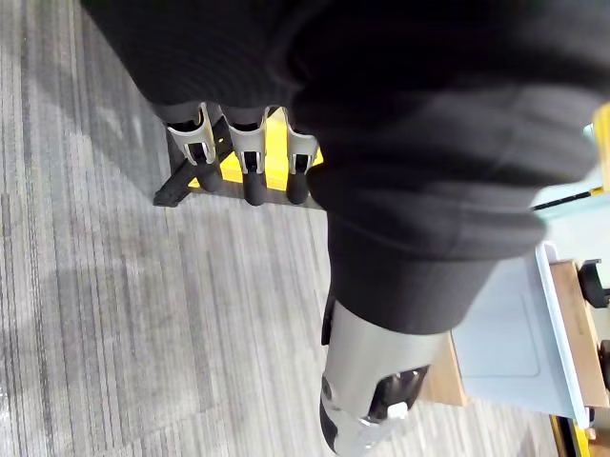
### From the camera, how far is point [480, 369]?
104.1 centimeters

### From the camera, how far is point [73, 343]?
45.5 centimeters

### From the camera, how far is point [359, 314]?
6.8 centimeters

### From the camera, how far is point [34, 85]?
48.1 centimeters

